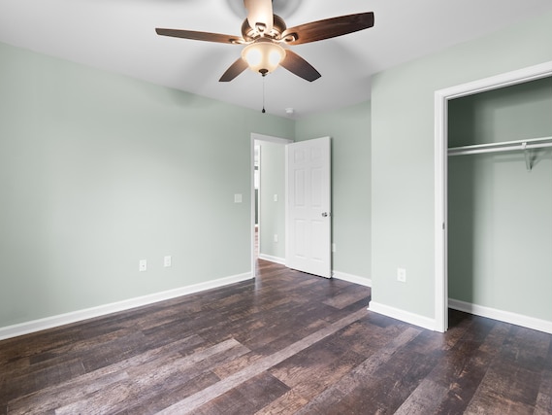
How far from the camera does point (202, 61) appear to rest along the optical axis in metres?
2.64

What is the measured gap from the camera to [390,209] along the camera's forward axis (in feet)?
9.59

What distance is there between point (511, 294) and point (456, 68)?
2099 mm

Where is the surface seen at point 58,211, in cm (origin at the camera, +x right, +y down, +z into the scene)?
(-197, 3, 254)

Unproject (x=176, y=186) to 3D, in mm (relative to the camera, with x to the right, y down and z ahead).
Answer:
(-1175, -250, 3341)

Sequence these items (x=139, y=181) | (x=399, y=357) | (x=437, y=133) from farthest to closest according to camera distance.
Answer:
(x=139, y=181) > (x=437, y=133) > (x=399, y=357)

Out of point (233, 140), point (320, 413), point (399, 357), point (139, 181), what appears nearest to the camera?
point (320, 413)

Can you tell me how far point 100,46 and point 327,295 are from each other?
11.0 ft

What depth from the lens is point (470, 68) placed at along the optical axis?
7.94 ft

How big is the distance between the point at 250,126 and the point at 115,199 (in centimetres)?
205

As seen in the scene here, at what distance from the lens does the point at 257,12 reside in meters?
1.54

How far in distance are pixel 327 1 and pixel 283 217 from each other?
345 cm

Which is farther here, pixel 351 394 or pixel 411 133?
pixel 411 133

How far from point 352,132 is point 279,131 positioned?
1117 millimetres

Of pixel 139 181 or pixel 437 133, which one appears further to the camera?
pixel 139 181

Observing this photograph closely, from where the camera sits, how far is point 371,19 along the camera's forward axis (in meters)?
1.54

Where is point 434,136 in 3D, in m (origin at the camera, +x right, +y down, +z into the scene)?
(1.36, -0.61, 2.59)

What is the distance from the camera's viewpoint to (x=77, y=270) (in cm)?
265

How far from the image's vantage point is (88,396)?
1664 mm

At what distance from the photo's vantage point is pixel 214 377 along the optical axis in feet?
6.14

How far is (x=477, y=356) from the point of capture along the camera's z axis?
2.20 meters

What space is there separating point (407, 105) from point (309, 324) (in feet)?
7.27
